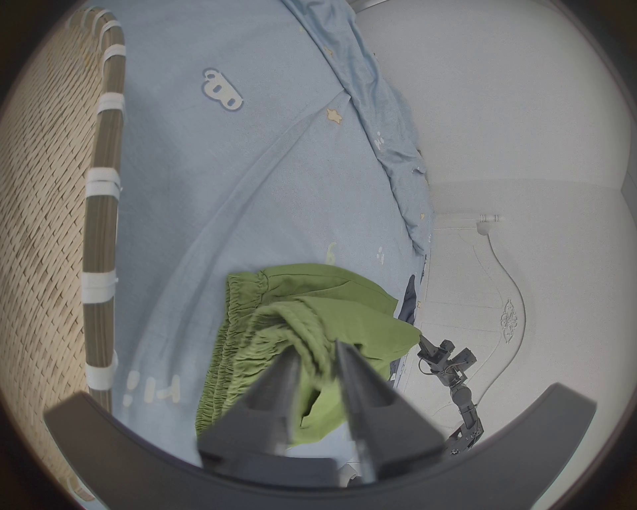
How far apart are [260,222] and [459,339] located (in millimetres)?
1091

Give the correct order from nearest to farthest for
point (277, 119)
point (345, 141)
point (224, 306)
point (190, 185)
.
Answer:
1. point (190, 185)
2. point (224, 306)
3. point (277, 119)
4. point (345, 141)

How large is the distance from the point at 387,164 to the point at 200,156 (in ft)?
1.417

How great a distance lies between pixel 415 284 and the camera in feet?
2.670

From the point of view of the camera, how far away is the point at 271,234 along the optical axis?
0.163m

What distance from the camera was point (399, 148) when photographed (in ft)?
1.304

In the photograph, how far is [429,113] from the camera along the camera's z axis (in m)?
0.891

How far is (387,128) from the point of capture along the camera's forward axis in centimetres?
34.8

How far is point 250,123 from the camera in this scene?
0.444 ft

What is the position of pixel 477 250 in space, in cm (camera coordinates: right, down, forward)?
(102.1, -3.3, 85.7)

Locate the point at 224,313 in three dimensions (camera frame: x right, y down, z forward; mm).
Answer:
(-76, 47, 125)

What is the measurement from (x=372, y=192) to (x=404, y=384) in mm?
995

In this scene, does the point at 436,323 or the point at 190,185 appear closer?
the point at 190,185

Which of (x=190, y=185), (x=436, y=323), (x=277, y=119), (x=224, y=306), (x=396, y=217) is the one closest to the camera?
(x=190, y=185)

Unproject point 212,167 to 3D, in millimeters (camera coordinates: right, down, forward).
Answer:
(-84, -69, 114)

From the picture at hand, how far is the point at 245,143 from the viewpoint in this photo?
13.4 centimetres

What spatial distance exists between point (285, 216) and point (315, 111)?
0.563 feet

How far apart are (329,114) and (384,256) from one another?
1.081ft

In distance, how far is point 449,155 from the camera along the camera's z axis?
3.588 ft

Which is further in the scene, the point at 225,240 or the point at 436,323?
the point at 436,323

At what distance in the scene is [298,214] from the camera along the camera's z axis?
0.625ft

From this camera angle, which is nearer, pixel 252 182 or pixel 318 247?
pixel 252 182

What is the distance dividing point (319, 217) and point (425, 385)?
1.038m
